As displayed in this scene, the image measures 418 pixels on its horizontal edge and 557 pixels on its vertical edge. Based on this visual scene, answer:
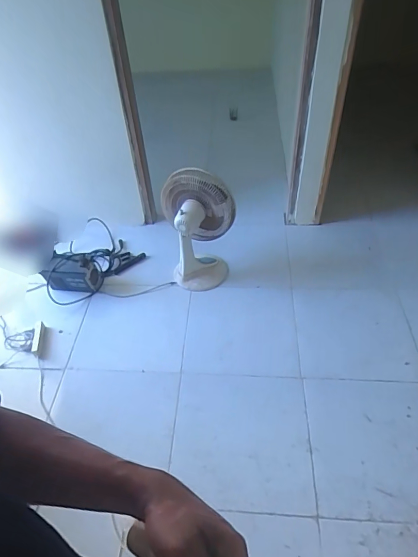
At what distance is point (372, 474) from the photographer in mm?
1334

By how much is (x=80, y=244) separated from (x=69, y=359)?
30.08 inches

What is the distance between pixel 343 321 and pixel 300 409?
49.1 centimetres

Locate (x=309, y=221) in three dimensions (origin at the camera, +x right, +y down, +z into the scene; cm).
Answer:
(57.8, -32.7, 225.1)

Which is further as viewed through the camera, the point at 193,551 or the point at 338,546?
the point at 338,546

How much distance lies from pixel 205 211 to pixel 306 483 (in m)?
1.144

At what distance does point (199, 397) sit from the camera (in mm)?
1556

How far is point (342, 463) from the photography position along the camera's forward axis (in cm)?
136.1

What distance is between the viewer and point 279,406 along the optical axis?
5.004 feet

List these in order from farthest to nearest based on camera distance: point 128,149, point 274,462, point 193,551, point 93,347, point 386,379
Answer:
1. point 128,149
2. point 93,347
3. point 386,379
4. point 274,462
5. point 193,551

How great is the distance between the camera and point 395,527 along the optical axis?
48.35 inches

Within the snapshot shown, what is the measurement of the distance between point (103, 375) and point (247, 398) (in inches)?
23.77

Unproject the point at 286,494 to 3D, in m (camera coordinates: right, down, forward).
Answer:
(0.256, 0.718, 1.306)

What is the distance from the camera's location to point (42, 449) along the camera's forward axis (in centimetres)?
39.3

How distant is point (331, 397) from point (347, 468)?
0.260m

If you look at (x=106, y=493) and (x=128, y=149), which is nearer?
(x=106, y=493)

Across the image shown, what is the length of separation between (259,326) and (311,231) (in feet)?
2.560

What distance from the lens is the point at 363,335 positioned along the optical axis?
1749mm

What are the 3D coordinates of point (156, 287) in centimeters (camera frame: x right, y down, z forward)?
(-26.5, 4.6, 198.5)

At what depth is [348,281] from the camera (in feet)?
6.354

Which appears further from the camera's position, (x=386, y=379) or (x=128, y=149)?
(x=128, y=149)

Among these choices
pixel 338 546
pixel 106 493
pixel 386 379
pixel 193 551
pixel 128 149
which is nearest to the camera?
pixel 193 551

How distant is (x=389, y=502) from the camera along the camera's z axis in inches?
50.18
